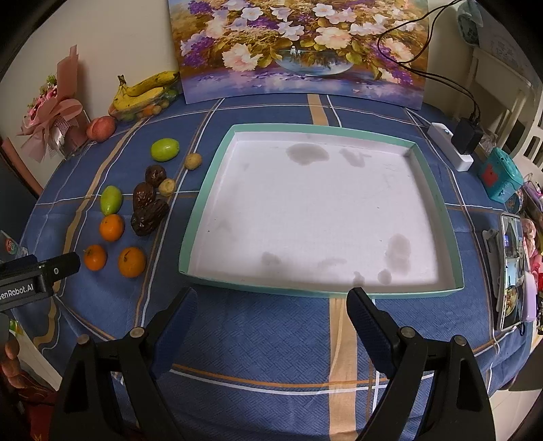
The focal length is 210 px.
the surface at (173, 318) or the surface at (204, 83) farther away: the surface at (204, 83)
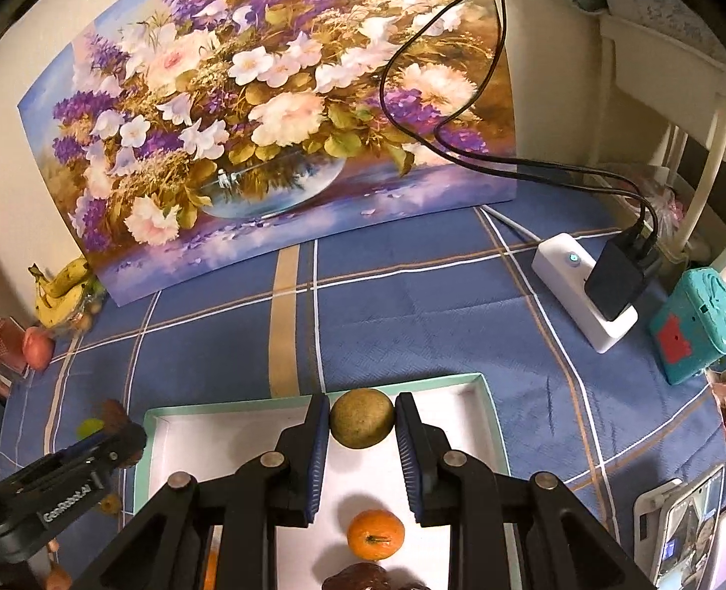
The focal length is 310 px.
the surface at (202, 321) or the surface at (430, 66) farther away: the surface at (202, 321)
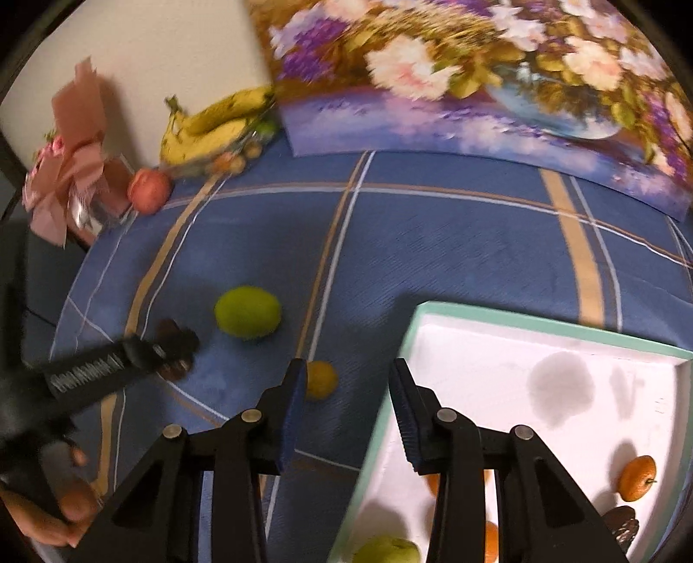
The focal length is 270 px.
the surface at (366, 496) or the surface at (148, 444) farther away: the surface at (148, 444)
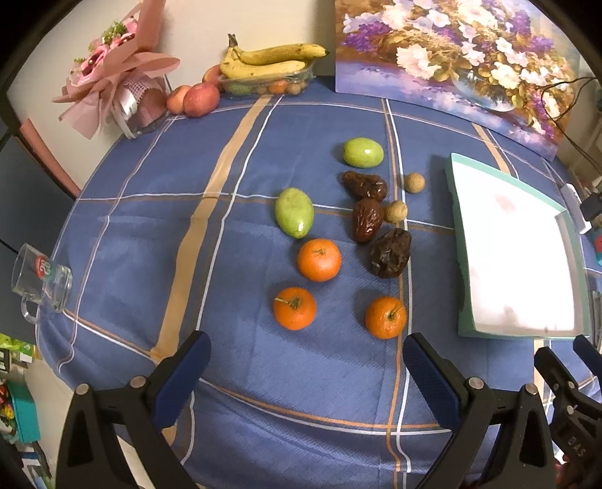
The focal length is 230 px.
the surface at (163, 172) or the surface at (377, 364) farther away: the surface at (163, 172)
